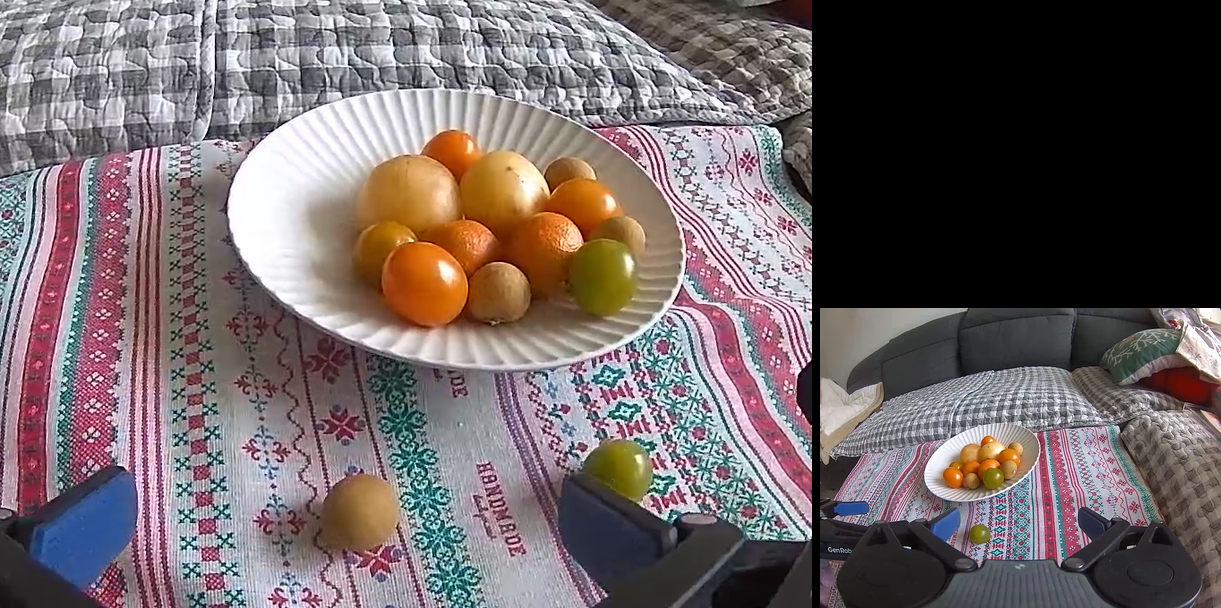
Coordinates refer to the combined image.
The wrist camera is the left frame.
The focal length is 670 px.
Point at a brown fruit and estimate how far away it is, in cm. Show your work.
Location: (362, 513)
Endpoints: (356, 554), (363, 473)
Span in pixels = √((363 - 356)² + (554 - 473)²) = 81 px
Actual span ≈ 2.7 cm
Distance from the camera = focal length · actual span / span in pixels = 670 · 2.7 / 81 = 22.3 cm
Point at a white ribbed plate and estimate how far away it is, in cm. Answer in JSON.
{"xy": [277, 240], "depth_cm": 29.4}
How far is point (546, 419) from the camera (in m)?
0.26
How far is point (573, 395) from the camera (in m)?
0.27
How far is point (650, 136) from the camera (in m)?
0.39
